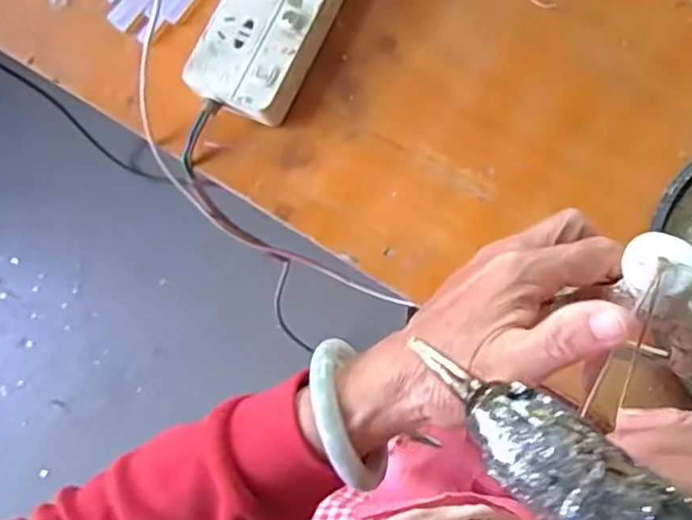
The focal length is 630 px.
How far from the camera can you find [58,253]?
1196 millimetres

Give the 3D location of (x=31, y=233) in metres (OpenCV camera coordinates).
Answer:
(-0.508, -0.045, 1.222)

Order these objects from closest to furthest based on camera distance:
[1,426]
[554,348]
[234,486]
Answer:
[554,348], [234,486], [1,426]

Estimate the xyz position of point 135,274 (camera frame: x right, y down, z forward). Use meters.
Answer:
(-0.331, 0.024, 1.163)

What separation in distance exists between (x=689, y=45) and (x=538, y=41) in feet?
0.379

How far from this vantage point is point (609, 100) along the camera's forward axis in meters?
0.441

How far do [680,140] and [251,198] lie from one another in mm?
314

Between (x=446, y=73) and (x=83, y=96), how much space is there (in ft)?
0.894

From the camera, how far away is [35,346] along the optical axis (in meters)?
1.163

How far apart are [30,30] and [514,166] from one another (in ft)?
1.263

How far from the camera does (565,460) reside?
15.2 cm

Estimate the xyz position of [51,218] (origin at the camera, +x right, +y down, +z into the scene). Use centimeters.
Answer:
(-47.2, -7.0, 120.9)

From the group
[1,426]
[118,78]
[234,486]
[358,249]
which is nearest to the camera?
[234,486]

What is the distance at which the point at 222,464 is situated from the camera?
0.962ft

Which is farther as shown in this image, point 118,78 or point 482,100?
point 118,78

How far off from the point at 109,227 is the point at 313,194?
798 millimetres

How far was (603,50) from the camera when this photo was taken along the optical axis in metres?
0.448

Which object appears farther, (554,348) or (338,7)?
(338,7)

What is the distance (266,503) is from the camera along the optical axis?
293 mm

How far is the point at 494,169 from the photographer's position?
44.2cm

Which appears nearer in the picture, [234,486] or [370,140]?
[234,486]

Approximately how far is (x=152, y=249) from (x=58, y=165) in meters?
0.218

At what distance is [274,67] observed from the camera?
46.2 centimetres
